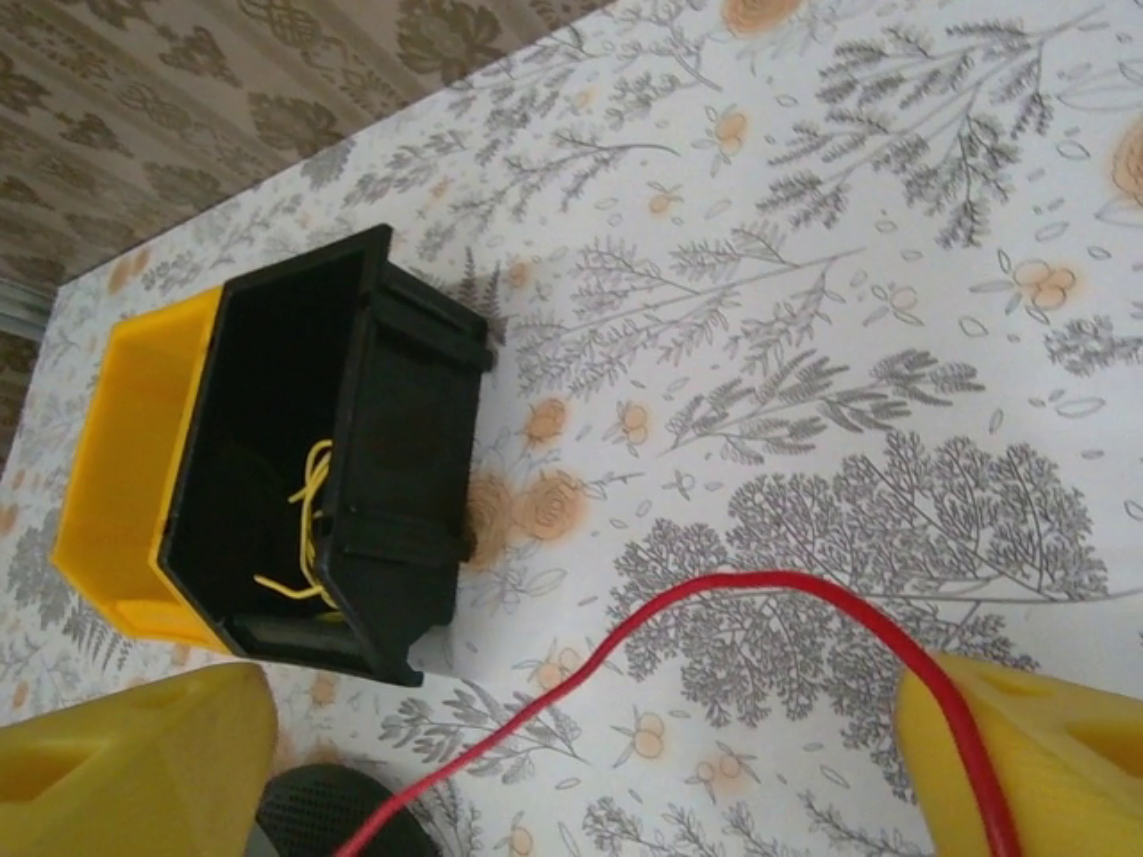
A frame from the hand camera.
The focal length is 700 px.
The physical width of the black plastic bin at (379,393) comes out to 0.131m.
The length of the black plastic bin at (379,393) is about 0.194m.
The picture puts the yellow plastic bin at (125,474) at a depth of 0.404m.
